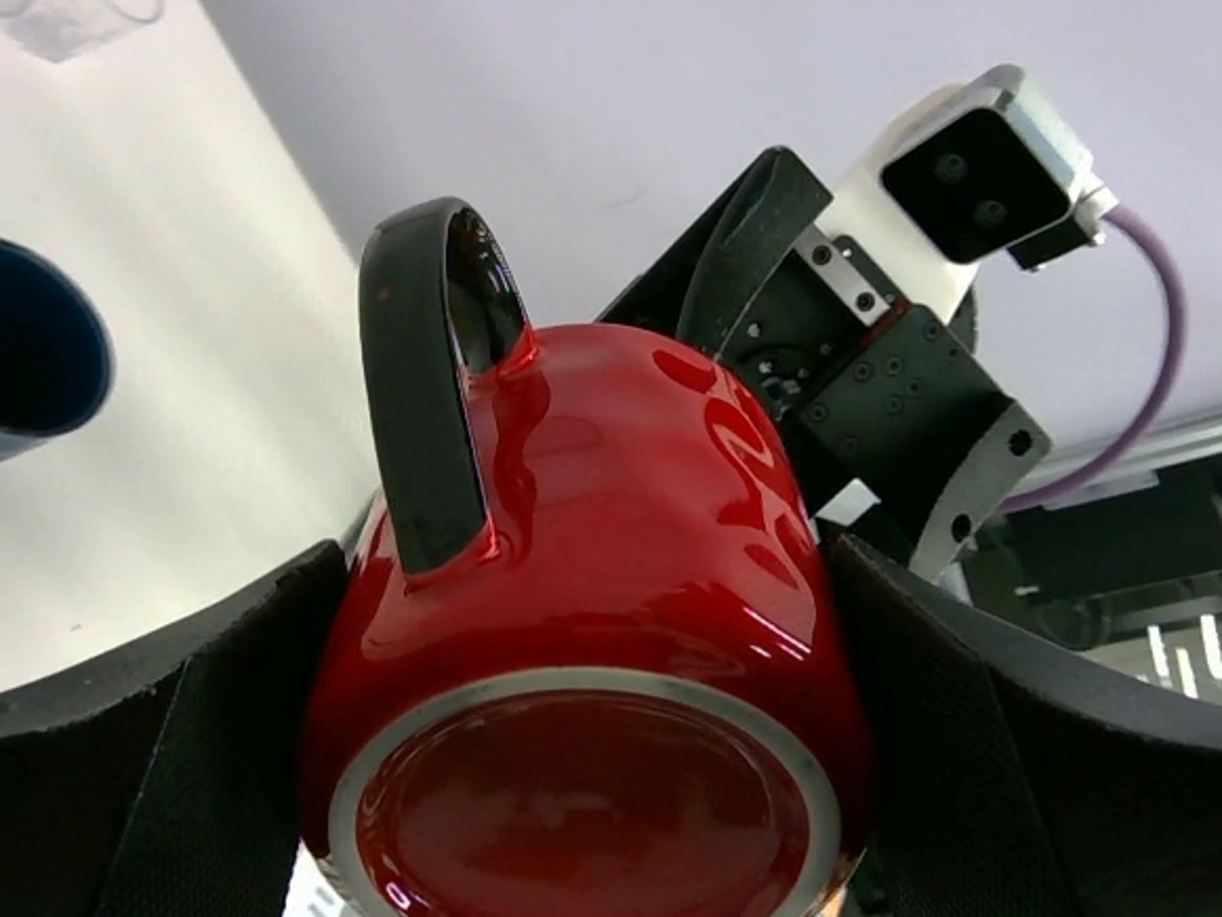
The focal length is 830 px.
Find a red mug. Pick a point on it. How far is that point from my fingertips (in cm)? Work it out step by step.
Where the fingertips would meet: at (583, 554), depth ≈ 14.9 cm
Red mug: at (587, 737), depth ≈ 10.3 cm
Forward = object depth - fingertip depth = 10.3 - 14.9 = -4.6 cm
Right of the fingertips ≈ 0.1 cm
Down from the fingertips ≈ 1.7 cm
Straight-line distance = √(forward² + right² + down²) = √((-4.6)² + 0.1² + 1.7²) = 4.9 cm
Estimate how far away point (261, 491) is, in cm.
55.6
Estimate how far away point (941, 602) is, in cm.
10.8
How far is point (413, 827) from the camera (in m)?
0.112
